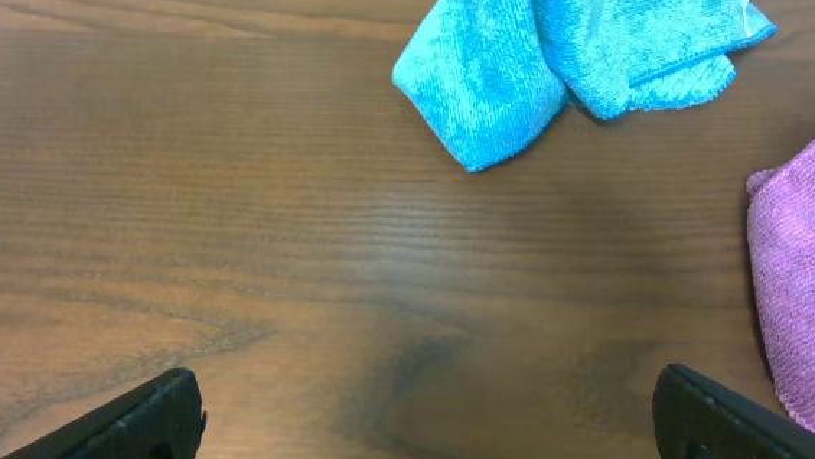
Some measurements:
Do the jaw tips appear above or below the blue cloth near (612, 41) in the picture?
below
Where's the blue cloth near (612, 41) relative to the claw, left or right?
right
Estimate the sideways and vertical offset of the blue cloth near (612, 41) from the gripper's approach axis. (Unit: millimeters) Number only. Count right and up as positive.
(100, 61)
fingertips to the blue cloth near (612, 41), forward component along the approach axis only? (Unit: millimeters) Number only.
193
